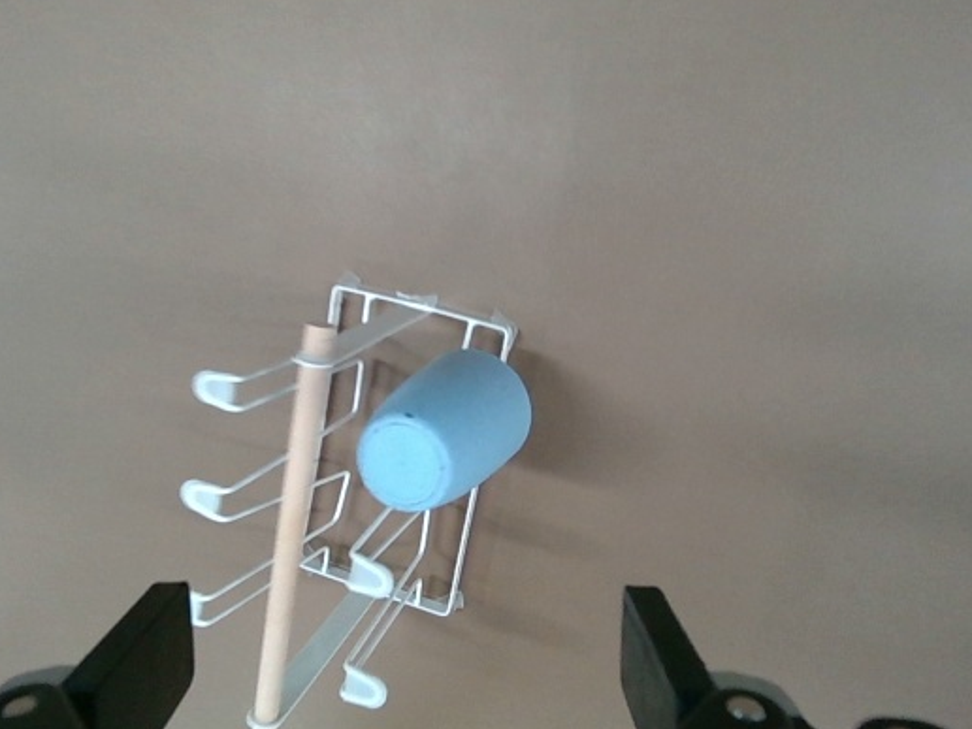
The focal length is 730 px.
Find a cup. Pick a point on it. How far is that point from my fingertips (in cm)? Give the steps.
Where the fingertips would meet: pixel (406, 628), depth ~ 16.4 cm
Cup: pixel (441, 430), depth ~ 36.4 cm
Ahead = object depth - fingertip depth = 36.4 - 16.4 = 20.0 cm
Right of the fingertips ~ 0.5 cm
Down from the fingertips ~ -2.4 cm
Distance = sqrt(ahead**2 + right**2 + down**2) = sqrt(20.0**2 + 0.5**2 + (-2.4)**2) = 20.1 cm
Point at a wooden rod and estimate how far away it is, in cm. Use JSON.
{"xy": [291, 543], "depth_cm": 38.2}
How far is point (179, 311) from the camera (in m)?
0.580
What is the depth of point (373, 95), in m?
0.501
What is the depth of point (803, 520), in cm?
47.6
